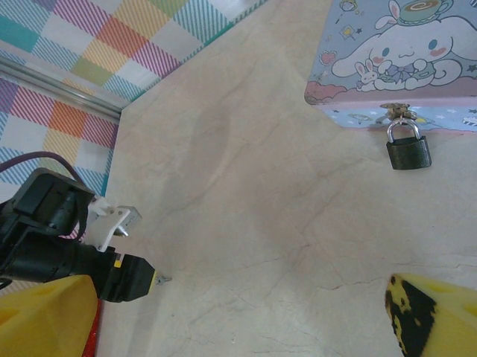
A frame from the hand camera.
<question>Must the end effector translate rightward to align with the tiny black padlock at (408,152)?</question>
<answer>Yes.</answer>
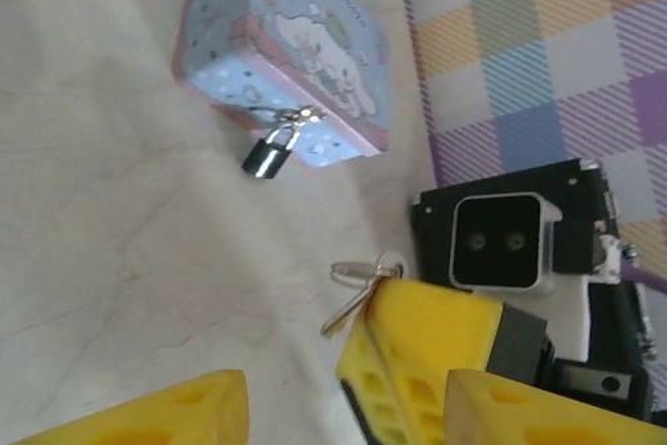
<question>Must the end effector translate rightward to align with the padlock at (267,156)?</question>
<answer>No.</answer>
